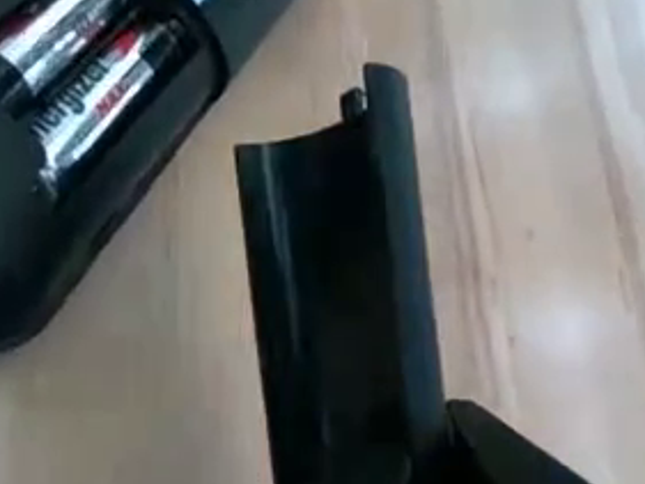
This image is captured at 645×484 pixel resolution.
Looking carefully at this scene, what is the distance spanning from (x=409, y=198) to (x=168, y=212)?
60 mm

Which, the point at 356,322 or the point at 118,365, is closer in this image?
the point at 356,322

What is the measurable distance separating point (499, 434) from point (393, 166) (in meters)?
0.038

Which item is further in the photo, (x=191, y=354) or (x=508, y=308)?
(x=508, y=308)

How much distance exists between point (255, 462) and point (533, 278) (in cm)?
12.5

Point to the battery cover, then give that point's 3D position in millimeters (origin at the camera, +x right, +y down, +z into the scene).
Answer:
(331, 322), at (1, 11, 102)

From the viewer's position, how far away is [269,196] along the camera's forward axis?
0.110 m

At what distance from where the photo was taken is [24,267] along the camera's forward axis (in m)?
0.112

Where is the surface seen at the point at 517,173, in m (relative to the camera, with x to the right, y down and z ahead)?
(0.064, -0.022, 0.245)

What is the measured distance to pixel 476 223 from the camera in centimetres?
21.7

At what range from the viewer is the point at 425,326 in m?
0.097

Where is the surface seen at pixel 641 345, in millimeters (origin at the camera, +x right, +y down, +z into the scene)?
(117, 38, 264)

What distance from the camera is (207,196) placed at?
15.2 centimetres

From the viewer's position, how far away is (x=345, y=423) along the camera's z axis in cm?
10.0

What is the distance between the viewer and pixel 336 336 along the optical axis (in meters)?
0.102

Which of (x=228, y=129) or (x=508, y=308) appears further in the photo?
(x=508, y=308)

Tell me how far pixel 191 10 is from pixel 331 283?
0.231ft

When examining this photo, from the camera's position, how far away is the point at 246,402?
0.139 metres
